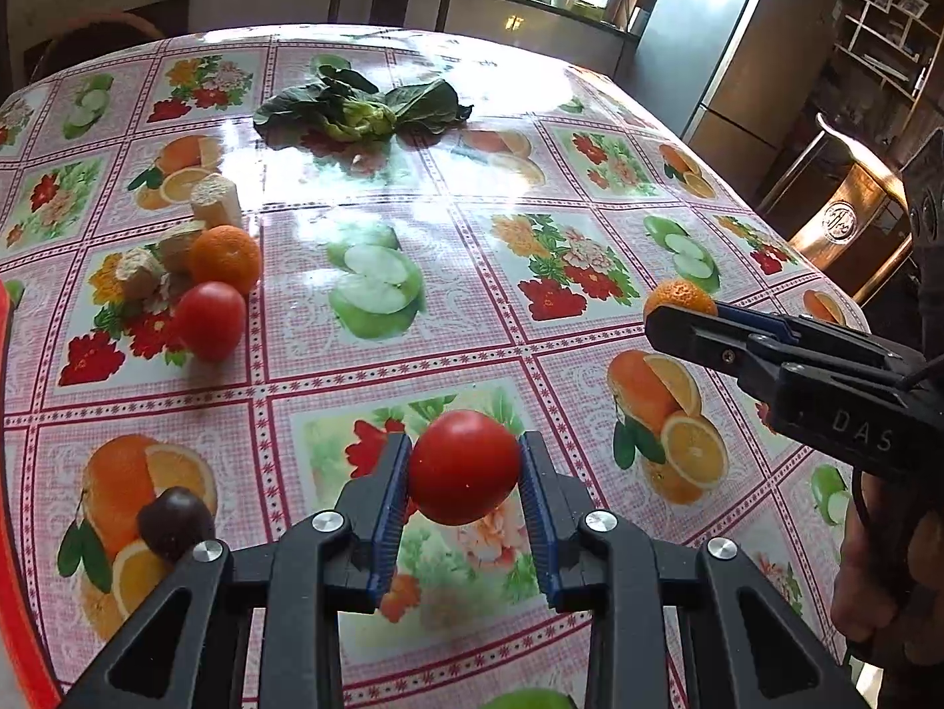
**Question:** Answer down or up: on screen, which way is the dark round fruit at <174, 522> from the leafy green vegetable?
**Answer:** down

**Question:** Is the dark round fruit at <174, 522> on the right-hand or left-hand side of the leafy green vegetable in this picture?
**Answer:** left

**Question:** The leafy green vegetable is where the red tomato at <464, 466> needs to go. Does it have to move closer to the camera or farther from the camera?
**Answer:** farther

